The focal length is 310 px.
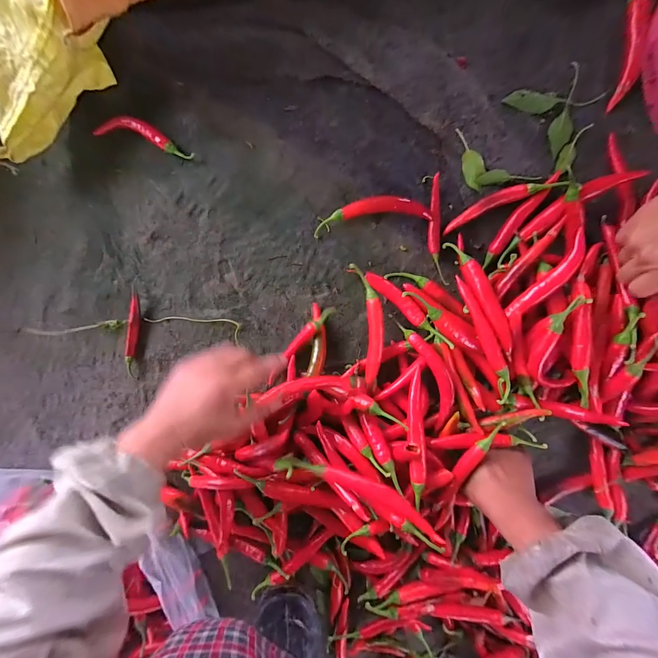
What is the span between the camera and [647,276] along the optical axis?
0.314 metres

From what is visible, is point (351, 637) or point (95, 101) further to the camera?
point (351, 637)

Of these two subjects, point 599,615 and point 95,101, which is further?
point 95,101

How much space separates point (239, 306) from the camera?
1.508 feet

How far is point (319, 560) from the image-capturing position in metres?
0.452

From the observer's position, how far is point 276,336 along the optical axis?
0.464m

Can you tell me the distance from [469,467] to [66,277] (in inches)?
24.55

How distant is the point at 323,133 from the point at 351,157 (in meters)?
0.047

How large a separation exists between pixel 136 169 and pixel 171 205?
0.243ft

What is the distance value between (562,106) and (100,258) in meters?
0.655

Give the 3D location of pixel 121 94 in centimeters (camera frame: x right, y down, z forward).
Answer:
(-28.9, -32.5, 43.3)

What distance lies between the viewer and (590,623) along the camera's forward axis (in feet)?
0.865

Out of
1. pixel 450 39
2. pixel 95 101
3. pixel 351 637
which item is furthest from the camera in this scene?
pixel 351 637

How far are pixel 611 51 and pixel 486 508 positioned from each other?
1.889 feet

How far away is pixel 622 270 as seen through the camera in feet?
1.130

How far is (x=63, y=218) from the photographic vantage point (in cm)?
45.5

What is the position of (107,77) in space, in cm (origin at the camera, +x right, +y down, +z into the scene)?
(-30.4, -34.5, 42.6)

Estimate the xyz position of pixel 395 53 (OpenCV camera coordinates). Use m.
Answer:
(0.082, -0.338, 0.381)

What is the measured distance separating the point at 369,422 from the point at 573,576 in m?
0.235

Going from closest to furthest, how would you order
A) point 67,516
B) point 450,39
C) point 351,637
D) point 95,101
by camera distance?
point 67,516 < point 450,39 < point 95,101 < point 351,637

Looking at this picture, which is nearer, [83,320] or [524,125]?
[524,125]

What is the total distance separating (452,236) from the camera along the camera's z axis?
425 mm

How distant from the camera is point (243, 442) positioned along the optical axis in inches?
17.27
